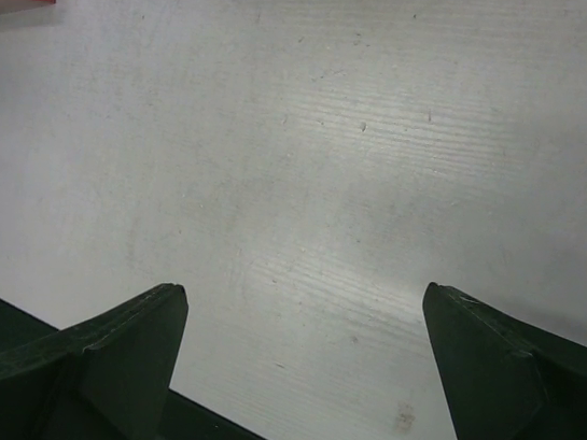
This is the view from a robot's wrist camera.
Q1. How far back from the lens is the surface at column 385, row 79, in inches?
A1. The surface at column 385, row 79 sits about 9.8 in away.

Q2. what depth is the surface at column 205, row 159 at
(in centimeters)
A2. Approximately 30.4 cm.

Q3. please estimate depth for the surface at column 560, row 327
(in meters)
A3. Estimated at 0.217 m.

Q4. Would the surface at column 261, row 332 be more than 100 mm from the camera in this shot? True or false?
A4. true

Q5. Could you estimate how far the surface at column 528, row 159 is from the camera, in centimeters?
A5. 22.1 cm.

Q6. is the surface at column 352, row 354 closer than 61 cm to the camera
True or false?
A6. true

